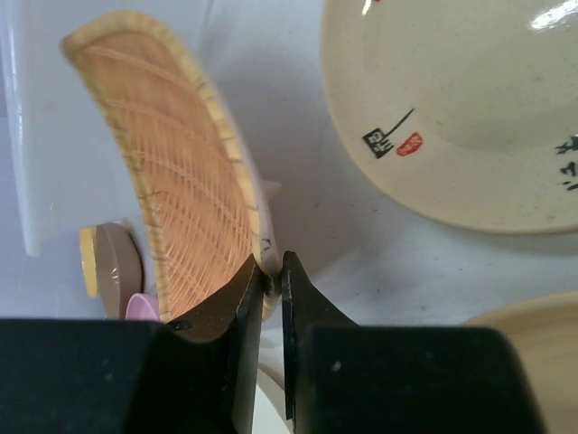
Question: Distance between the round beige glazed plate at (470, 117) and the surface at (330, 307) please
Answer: ~8.7 centimetres.

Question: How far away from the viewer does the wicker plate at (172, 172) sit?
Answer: ~23.1 centimetres.

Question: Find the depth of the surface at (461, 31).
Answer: ~12.4 centimetres.

